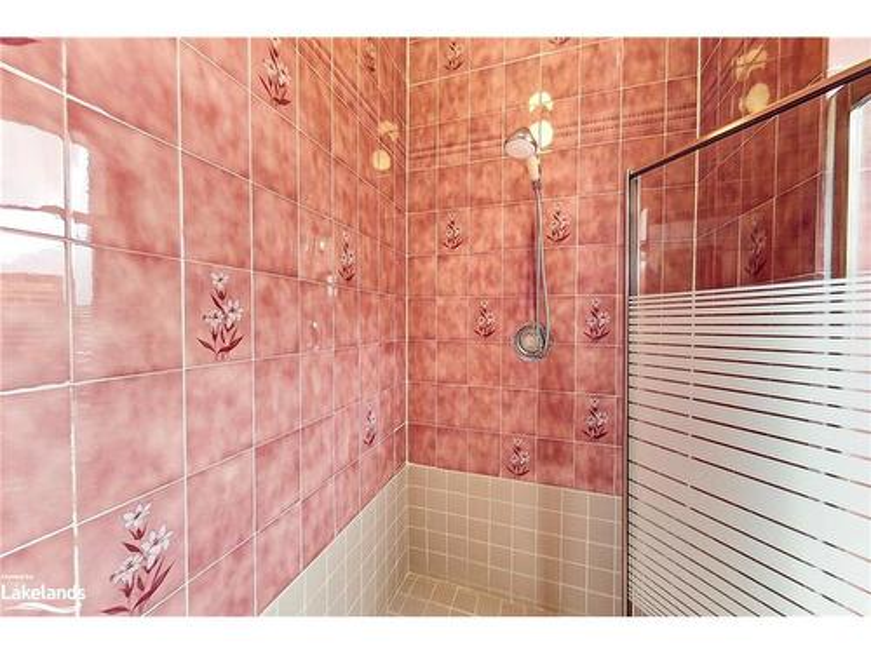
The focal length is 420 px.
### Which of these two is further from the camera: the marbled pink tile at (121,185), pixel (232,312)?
Pixel (232,312) is more distant.

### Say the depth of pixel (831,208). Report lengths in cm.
69.8cm.

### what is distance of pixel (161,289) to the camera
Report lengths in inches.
Estimated at 23.5in.

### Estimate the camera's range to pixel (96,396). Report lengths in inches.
About 21.1in from the camera.

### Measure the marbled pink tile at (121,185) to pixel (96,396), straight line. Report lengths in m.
Around 0.279m, point to point.

